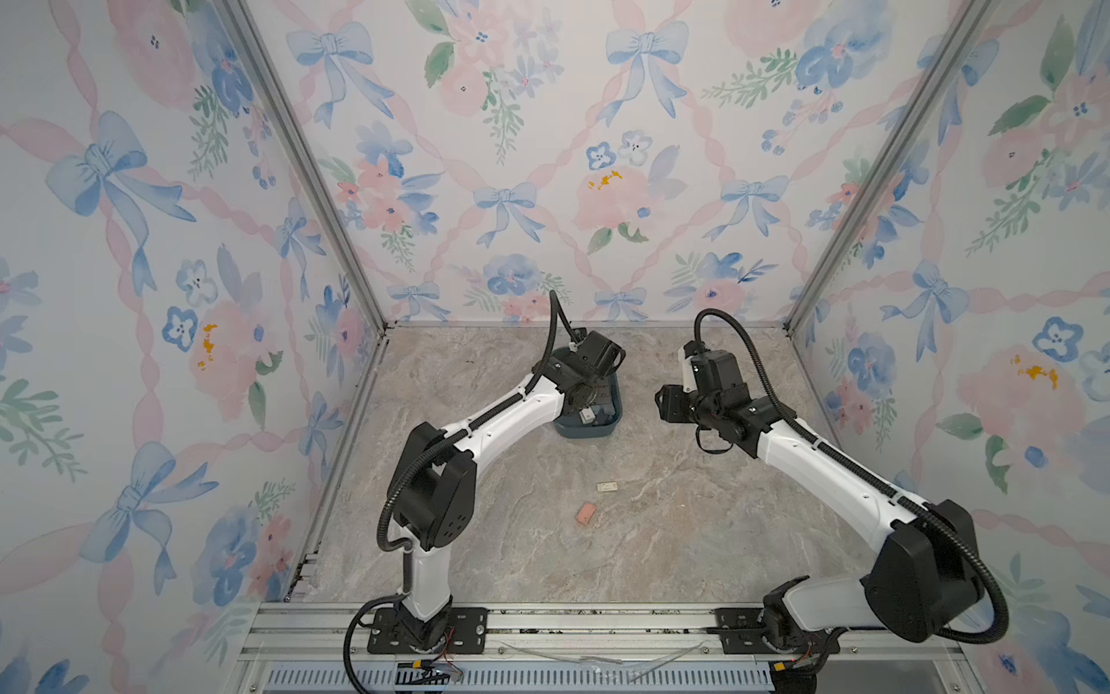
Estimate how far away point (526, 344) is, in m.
1.180
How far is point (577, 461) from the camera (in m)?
0.963
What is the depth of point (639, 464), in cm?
96.1
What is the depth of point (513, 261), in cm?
110.9
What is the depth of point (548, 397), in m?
0.599
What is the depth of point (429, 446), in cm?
49.3
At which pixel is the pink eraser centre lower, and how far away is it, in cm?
(587, 509), 88.9 cm
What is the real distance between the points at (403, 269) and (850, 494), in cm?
105.0
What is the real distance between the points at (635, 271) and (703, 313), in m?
0.493
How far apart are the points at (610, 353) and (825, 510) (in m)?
0.601
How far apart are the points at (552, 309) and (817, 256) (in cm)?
82.5
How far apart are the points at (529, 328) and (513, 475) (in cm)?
44.7
